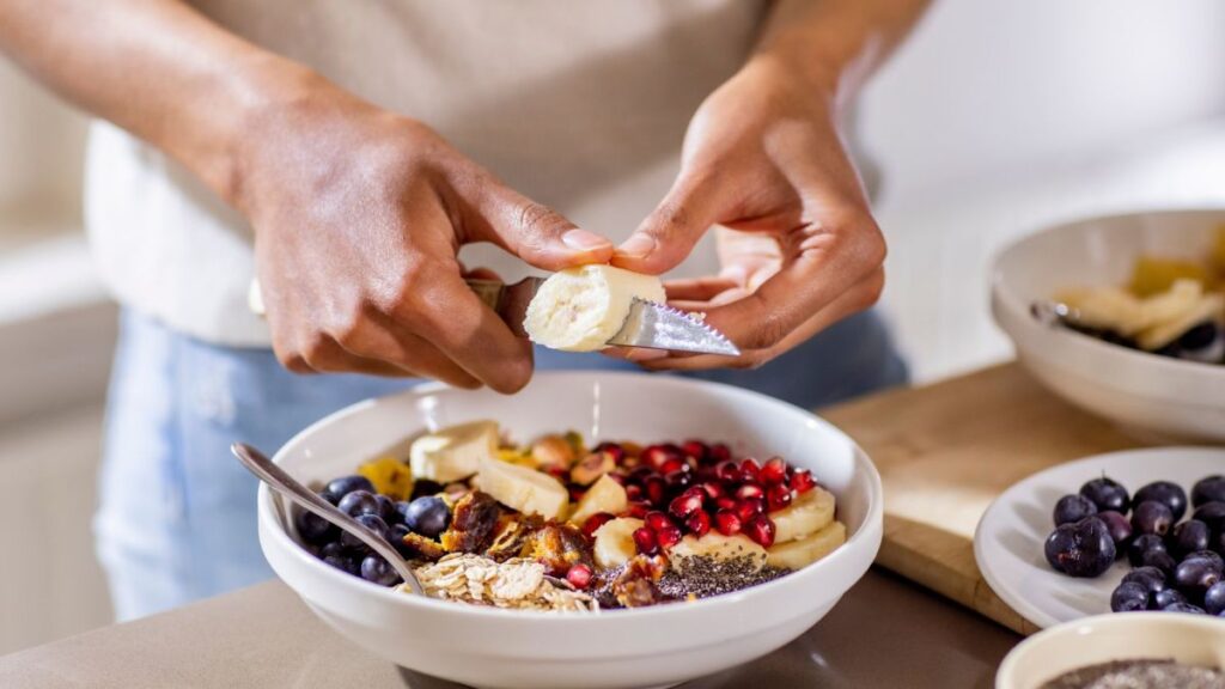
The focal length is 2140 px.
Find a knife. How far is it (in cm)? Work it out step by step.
Location: (633, 329)
Endpoints: (251, 281), (729, 340)
Span in the image = √((729 − 251)² + (340 − 281)²) = 482 px
True span ≈ 17.9 cm
Distance from the camera = focal length × true span ÷ span in the image = 2140 × 17.9 ÷ 482 = 79.5 cm
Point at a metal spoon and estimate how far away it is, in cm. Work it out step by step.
Location: (321, 508)
Endpoints: (231, 445), (421, 592)
Span in the image = √((421 − 231)² + (592 − 445)²) = 240 px
True span ≈ 8.9 cm
Distance from the camera = focal length × true span ÷ span in the image = 2140 × 8.9 ÷ 240 = 79.4 cm
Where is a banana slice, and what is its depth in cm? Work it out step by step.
Location: (587, 305)
Endpoints: (524, 329), (659, 280)
Span in the image = √((659 − 524)² + (329 − 280)²) = 144 px
True span ≈ 5.4 cm
Distance from the camera = focal length × true span ÷ span in the image = 2140 × 5.4 ÷ 144 = 80.2 cm
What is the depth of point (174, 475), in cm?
109.6
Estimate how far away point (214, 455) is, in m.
1.081
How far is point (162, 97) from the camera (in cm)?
92.8
